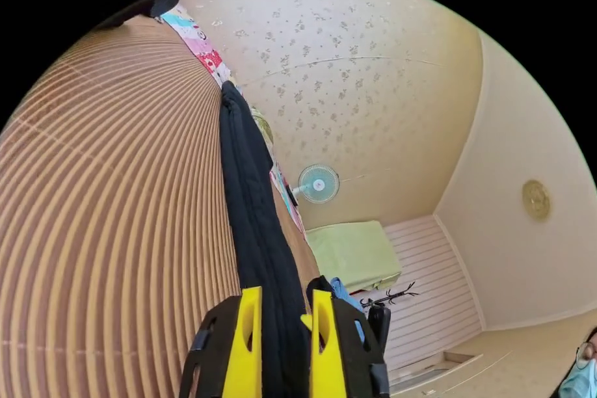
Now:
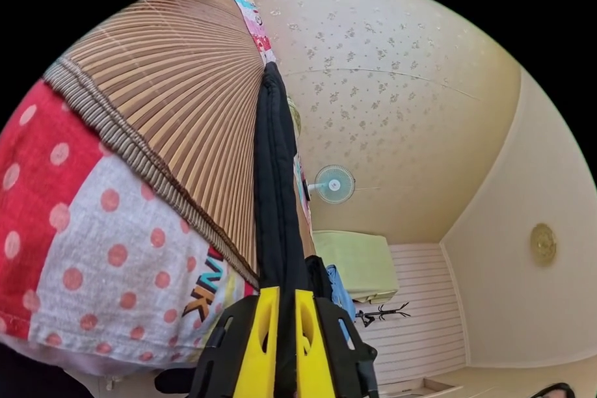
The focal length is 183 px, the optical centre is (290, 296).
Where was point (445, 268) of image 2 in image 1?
[443, 238]
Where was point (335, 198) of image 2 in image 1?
[322, 197]
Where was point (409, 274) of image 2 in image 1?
[409, 253]
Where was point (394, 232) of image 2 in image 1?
[386, 214]
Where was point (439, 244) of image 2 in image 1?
[433, 215]
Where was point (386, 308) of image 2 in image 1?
[394, 291]
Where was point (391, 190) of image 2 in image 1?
[375, 174]
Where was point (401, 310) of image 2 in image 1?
[409, 290]
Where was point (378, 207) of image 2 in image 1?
[365, 194]
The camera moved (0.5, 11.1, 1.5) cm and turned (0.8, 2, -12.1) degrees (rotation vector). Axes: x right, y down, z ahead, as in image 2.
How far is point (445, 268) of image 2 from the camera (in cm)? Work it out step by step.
Same point in image 1: (443, 238)
Lens distortion: too large to triangulate
Depth ≈ 278.4 cm
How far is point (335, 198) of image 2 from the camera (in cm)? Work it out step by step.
Same point in image 1: (322, 197)
Lens distortion: too large to triangulate
Depth ≈ 168.1 cm
